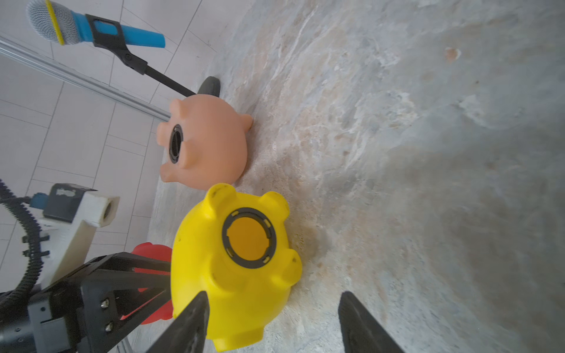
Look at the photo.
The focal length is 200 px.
**Does the point at (257, 301) or the point at (64, 243) sit farther from the camera?
1. the point at (257, 301)
2. the point at (64, 243)**
2.

**Camera-to-point at (300, 249) range?
1. 19.1 centimetres
2. 41.9 centimetres
3. 200.4 centimetres
4. 91.6 centimetres**
1.

**If I'm looking through this camera, how far away is the point at (187, 102)?
1. 69.0 centimetres
2. 13.2 centimetres
3. 22.9 centimetres
4. 39.7 centimetres**
3.

**I want the depth gap: how far behind the point at (243, 162) is the point at (106, 33)?
1. 14.1 centimetres
2. 7.3 centimetres
3. 3.8 centimetres
4. 27.2 centimetres**
2.

**At what distance from the camera does the point at (425, 78) appear?
1. 14.1 centimetres
2. 26.0 centimetres**
1.

**need distance the point at (106, 33) to the point at (300, 249)
1. 45.6 centimetres
2. 30.8 centimetres**
1.

**What is the distance between the point at (187, 102) and the point at (425, 78), measured point to point?
1. 22.6 centimetres
2. 10.7 centimetres
3. 101.5 centimetres
4. 47.9 centimetres**
1.

